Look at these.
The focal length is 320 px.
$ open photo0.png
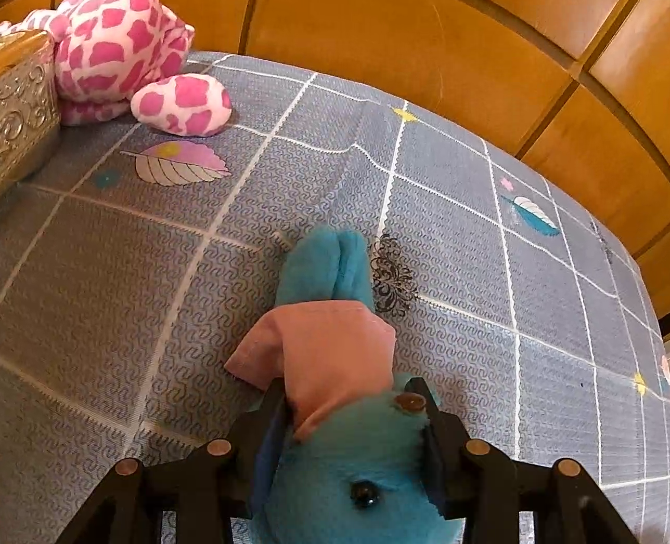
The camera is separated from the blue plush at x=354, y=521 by 0.067 m.
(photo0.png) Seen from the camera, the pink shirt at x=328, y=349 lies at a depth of 0.110 m.
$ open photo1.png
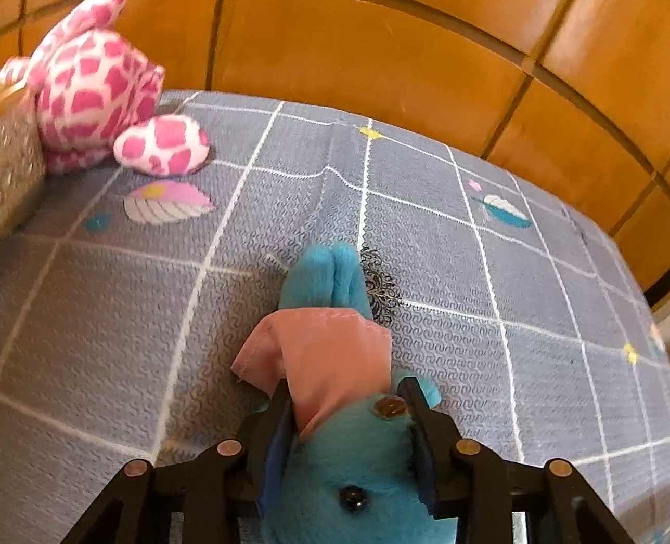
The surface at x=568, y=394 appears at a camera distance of 0.172 m.
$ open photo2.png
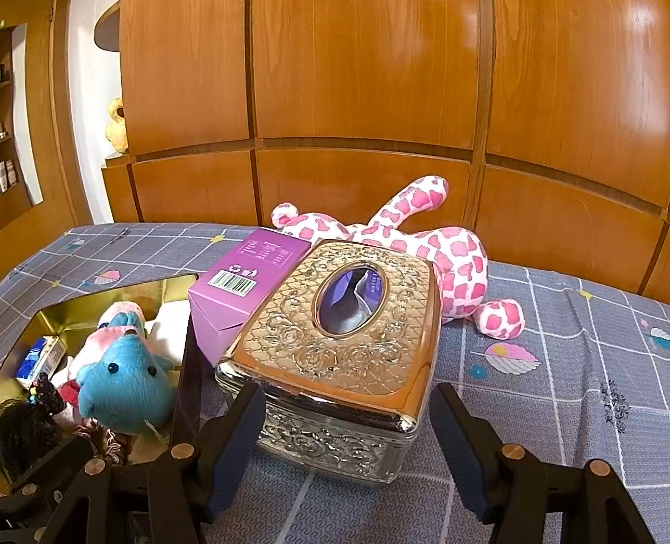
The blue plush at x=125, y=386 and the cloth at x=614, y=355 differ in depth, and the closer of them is the blue plush.
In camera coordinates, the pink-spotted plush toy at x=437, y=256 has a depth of 0.268 m.
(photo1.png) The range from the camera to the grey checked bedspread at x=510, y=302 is 0.214 m.
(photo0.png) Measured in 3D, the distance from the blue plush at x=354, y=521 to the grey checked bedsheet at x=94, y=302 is 0.137 m.
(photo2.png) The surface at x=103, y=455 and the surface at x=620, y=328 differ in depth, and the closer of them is the surface at x=103, y=455.
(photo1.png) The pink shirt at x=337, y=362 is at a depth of 0.111 m.
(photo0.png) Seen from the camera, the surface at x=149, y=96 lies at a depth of 0.158 m.
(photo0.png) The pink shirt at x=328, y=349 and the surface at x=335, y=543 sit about 0.065 m from each other.
